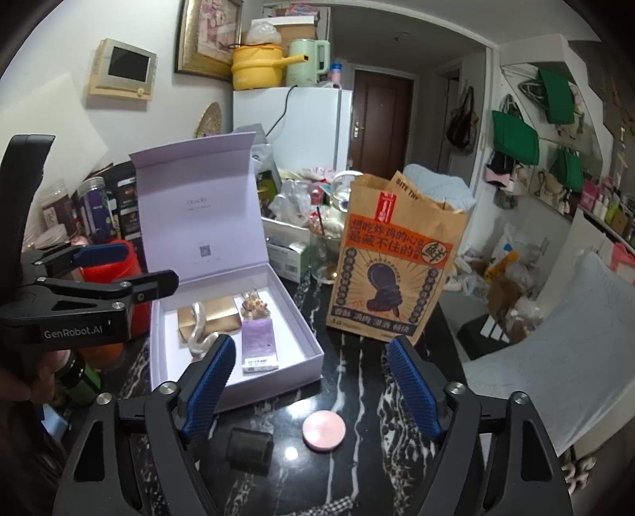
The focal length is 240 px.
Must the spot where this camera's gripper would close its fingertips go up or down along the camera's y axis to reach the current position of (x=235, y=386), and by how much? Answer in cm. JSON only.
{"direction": "down", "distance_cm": 9.5}

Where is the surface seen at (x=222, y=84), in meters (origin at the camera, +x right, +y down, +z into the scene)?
(-0.414, -0.851, 0.819)

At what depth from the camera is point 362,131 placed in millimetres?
3248

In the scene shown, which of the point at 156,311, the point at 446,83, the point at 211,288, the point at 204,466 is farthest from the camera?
the point at 446,83

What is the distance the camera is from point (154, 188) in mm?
344

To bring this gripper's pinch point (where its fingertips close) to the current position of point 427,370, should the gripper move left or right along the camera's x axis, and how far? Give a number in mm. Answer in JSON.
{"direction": "right", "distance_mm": 47}

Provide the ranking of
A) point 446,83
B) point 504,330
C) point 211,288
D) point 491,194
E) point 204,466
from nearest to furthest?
1. point 204,466
2. point 211,288
3. point 504,330
4. point 491,194
5. point 446,83

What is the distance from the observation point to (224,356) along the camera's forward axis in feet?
0.344

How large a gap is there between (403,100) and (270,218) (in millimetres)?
3625

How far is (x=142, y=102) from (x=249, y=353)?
2.311 ft

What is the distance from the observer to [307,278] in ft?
1.669

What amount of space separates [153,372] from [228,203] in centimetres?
29.9

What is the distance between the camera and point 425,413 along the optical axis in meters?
0.074

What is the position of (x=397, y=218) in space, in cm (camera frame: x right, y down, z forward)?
(10.0, -6.3, 27.4)

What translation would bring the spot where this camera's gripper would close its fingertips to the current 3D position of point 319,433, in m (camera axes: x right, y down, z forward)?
(0.006, 0.148, 0.105)

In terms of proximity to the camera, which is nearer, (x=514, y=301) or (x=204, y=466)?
(x=204, y=466)

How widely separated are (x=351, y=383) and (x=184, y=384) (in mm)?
279

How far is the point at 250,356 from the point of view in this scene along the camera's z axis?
1.051 feet

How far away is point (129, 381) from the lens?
268 millimetres

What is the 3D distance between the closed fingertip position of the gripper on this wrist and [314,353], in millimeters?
202

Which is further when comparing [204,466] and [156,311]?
[156,311]

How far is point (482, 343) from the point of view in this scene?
1074 mm

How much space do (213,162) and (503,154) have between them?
1.901 metres

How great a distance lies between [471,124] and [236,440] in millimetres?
2342

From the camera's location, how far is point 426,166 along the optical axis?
9.314ft

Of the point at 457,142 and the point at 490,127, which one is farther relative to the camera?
the point at 457,142

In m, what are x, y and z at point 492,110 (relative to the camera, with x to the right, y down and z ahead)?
(1.282, -1.147, 1.099)
